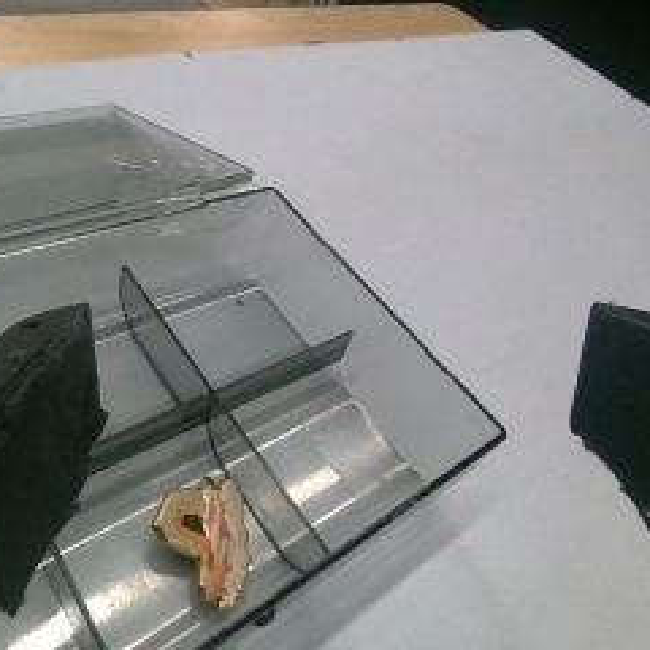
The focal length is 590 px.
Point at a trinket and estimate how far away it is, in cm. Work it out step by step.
Position in the image: (204, 534)
Opposite edges: (182, 488), (245, 576)
Apparent size = sqrt((245 - 182)**2 + (576 - 488)**2) = 108 px
Real size ~ 3.1 cm
Depth = focal length * real size / apparent size = 590 * 3.1 / 108 = 16.9 cm
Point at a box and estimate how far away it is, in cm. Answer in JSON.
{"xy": [407, 394], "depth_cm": 20.0}
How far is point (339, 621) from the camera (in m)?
0.170
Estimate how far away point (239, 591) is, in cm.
16.5
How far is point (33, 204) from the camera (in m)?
0.202
